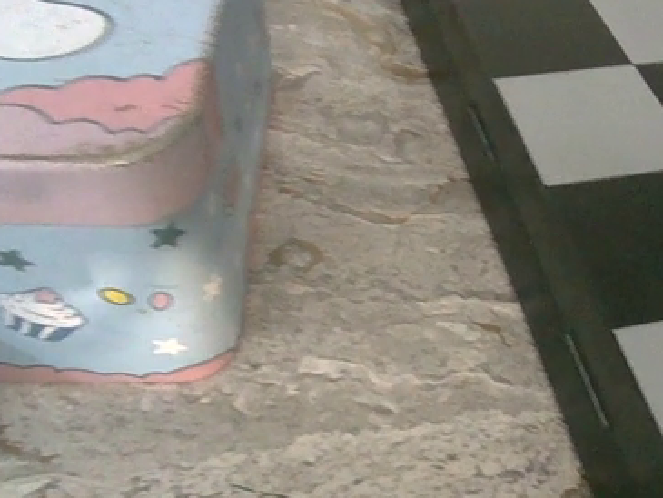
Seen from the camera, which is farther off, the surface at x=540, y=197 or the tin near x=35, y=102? The surface at x=540, y=197 is the more distant one.
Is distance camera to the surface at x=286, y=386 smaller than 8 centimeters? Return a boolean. False
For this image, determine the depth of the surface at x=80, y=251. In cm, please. Somewhere near 13.6 centimeters.
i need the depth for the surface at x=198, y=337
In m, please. The surface at x=198, y=337 sits about 0.164 meters away.
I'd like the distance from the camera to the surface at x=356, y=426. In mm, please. Around 165 millimeters.
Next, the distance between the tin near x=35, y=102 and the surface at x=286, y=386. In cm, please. roughly 8.4 centimeters
